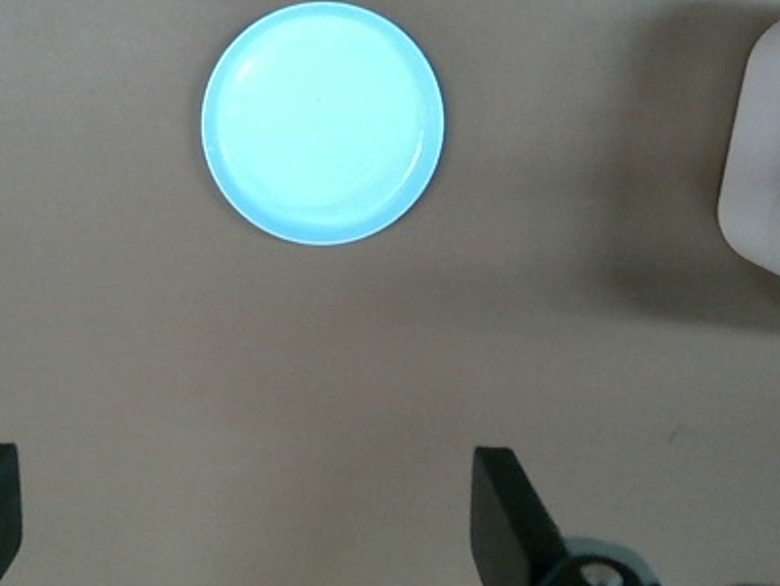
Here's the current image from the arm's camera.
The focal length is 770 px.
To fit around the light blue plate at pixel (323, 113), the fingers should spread 0.184m.
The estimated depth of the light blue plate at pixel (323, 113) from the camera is 0.602m.
